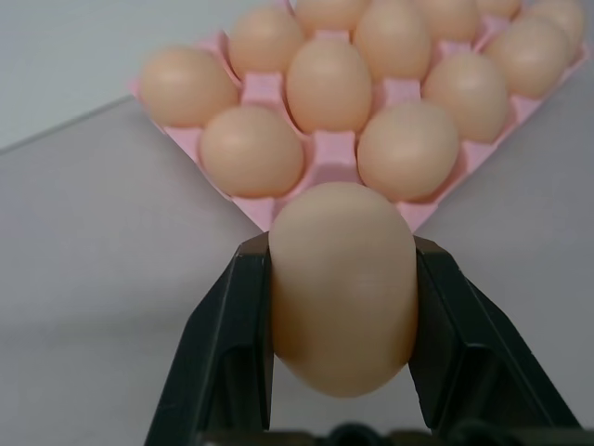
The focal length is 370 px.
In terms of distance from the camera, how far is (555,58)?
0.566 feet

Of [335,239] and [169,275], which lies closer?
[335,239]

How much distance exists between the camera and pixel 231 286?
0.07m

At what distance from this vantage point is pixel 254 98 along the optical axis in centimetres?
16.0

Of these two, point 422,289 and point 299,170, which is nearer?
point 422,289

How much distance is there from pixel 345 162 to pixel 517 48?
10.5 centimetres

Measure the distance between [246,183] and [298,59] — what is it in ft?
0.20

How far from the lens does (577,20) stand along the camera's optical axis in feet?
0.64

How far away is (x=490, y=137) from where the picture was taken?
163 millimetres

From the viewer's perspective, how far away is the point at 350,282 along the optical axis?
74 millimetres

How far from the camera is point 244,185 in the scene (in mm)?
140

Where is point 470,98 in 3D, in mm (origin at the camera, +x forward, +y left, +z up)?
(155, -74, 54)

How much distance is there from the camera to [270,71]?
16.4 cm

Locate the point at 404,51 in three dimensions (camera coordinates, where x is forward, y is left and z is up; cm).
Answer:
(16.7, -5.0, 8.0)

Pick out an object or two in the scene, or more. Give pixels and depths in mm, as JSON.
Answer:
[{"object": "loose egg", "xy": [342, 287], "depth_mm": 74}]

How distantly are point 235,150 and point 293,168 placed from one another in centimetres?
2.5

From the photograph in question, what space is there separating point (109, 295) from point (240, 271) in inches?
3.91

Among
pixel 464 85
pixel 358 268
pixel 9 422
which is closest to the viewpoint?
pixel 358 268
